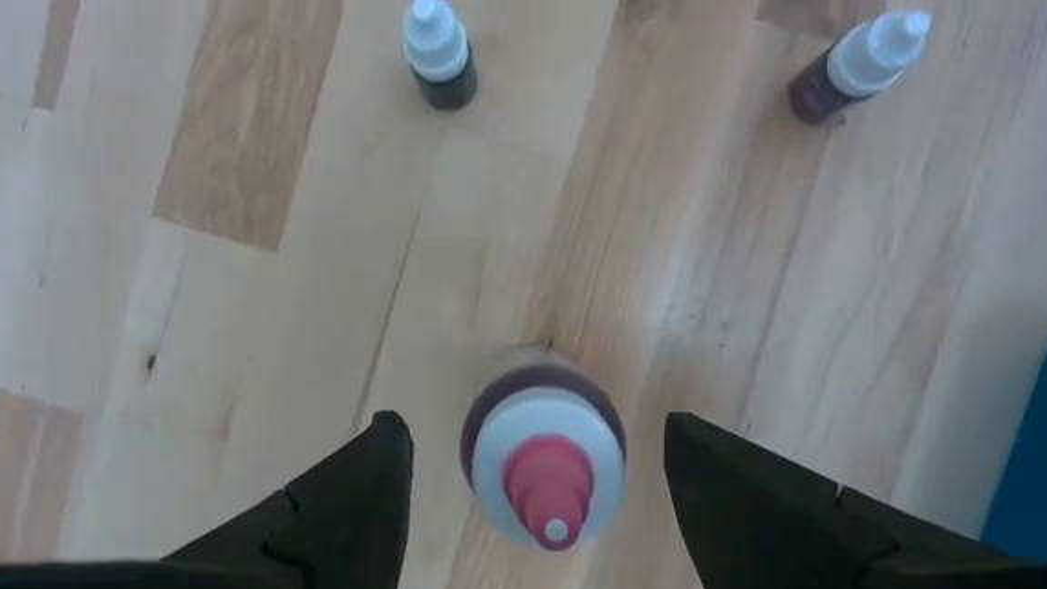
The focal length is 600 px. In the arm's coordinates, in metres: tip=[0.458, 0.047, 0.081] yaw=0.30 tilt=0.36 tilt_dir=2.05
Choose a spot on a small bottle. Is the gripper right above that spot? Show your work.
Small bottle: at (853, 72)
Going straight down, the gripper lands at: (541, 435)
Gap right in the picture ≈ 0.085 m
Gap up in the picture ≈ 0.090 m
Picture right, in the arm's axes = (cos(yaw), sin(yaw)) = (cos(0.30), sin(0.30)) = (0.955, 0.296)
Picture up, in the arm's axes = (-sin(yaw), cos(yaw)) = (-0.296, 0.955)
Move = gap right × picture right + gap up × picture up = 0.085 × (0.955, 0.296) + 0.090 × (-0.296, 0.955) = (0.055, 0.111) m
Goal = tip + move = (0.458, 0.047) + (0.055, 0.111) = (0.513, 0.158) m
Distance to move = √(0.055² + 0.111²) = 0.124 m
Lined up (within 0.02 m)? 0.124 ≥ 0.02, so no
